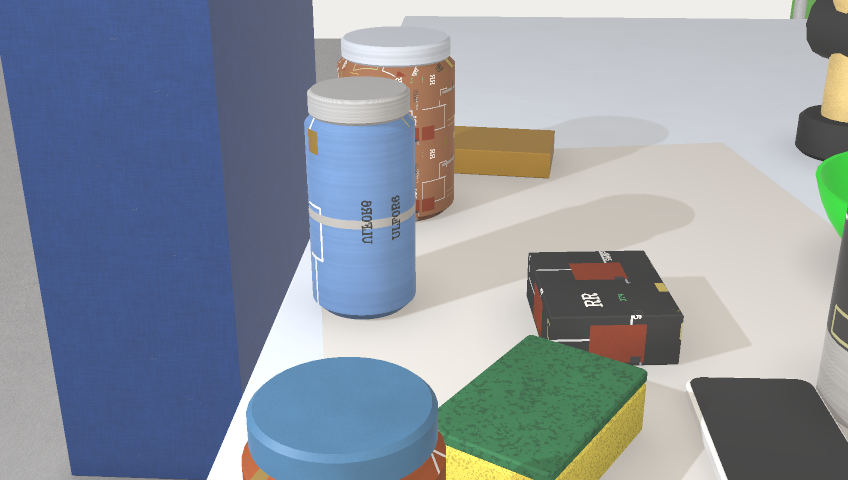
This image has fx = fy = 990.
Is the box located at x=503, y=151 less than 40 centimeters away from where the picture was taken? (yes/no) no
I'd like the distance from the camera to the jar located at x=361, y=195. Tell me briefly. Looks like 57.3 centimeters.
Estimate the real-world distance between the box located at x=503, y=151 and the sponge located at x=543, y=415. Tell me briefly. About 43.1 centimeters.
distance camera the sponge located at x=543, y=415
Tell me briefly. About 44.8 centimeters from the camera.
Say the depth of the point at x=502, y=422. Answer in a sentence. It's about 44.3 centimeters away.
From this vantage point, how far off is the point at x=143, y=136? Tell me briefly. 143.8 centimeters or so.
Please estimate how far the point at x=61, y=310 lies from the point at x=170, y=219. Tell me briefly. Best guess: 24.8 centimeters.
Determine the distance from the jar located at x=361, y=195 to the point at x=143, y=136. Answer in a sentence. It comes to 95.0 centimeters.
